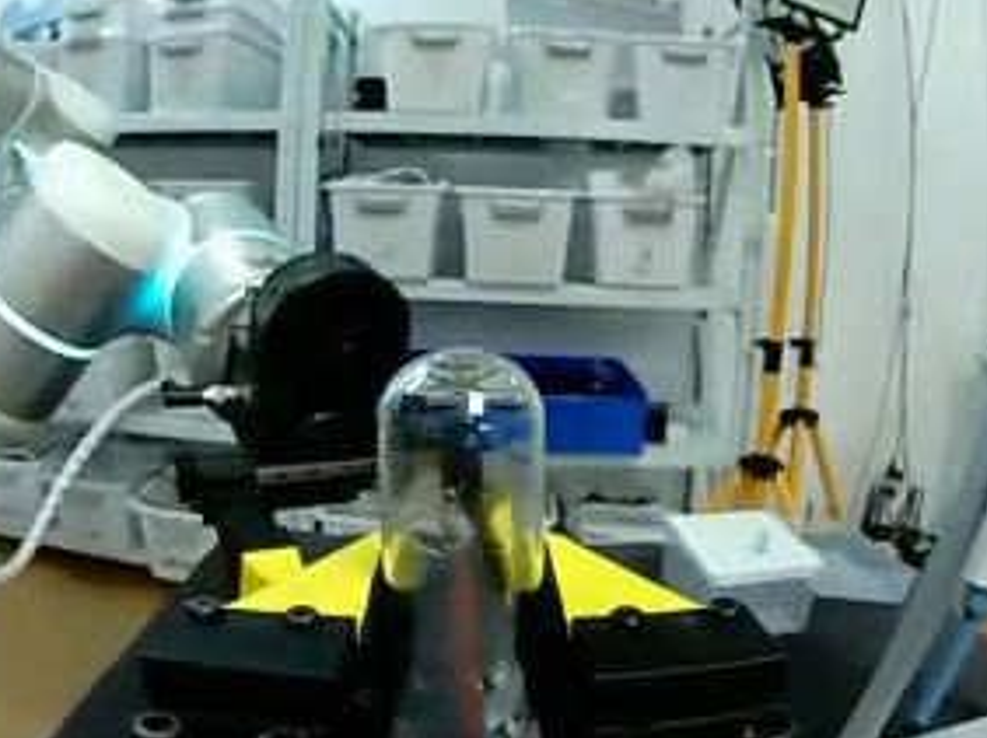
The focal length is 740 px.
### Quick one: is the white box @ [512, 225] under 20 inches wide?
yes

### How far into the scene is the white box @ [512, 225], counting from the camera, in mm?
1752 millimetres

